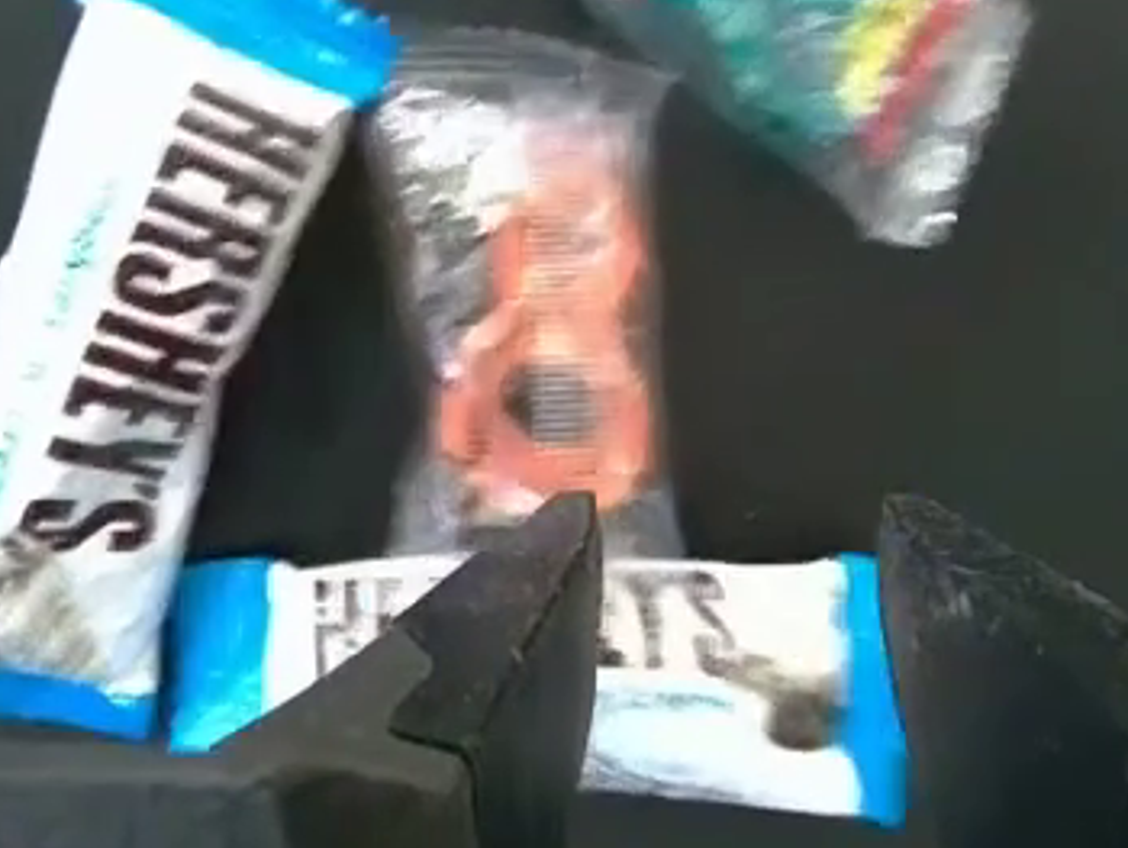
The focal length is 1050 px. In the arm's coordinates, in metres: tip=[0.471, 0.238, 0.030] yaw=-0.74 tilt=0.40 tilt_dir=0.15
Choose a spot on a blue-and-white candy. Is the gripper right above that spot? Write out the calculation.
Blue-and-white candy: pixel (765, 698)
Going straight down, the gripper lands at: (673, 501)
Error right in the image ≈ 0.009 m
Error up in the image ≈ -0.023 m
Image right, in the arm's axes = (cos(yaw), sin(yaw)) = (cos(-0.74), sin(-0.74)) = (0.738, -0.674)
Image up, in the arm's axes = (-sin(yaw), cos(yaw)) = (0.674, 0.738)
Move = error right × image right + error up × image up = 0.009 × (0.738, -0.674) + (-0.023) × (0.674, 0.738) = (-0.009, -0.023) m
Target = tip + move = (0.471, 0.238) + (-0.009, -0.023) = (0.462, 0.215) m
Distance to move = √((-0.009)² + (-0.023)²) = 0.025 m
Lined up (within 0.02 m)? 0.025 ≥ 0.02, so no
